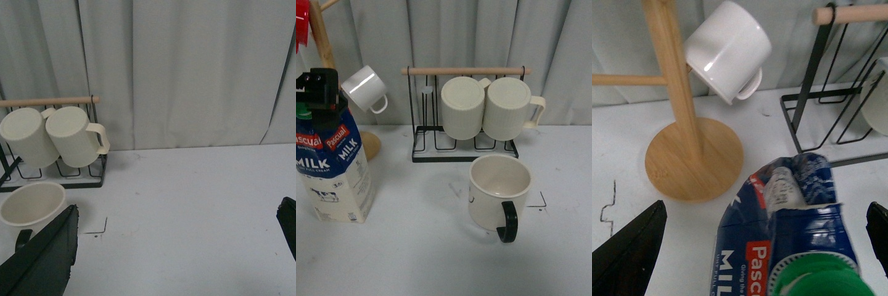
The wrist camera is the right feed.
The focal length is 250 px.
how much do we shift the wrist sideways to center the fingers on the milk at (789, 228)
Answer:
Right 0.6 centimetres
